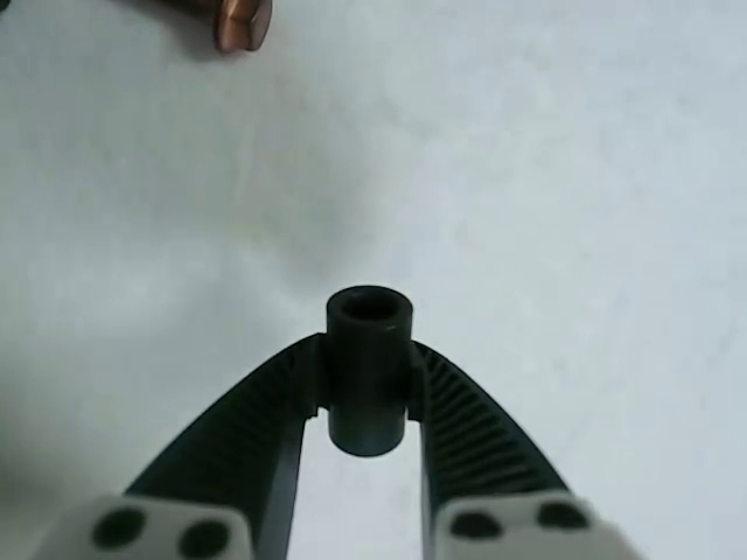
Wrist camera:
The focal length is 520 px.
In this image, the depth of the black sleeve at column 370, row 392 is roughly 11.9 centimetres.
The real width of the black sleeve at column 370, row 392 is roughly 2.1 centimetres.
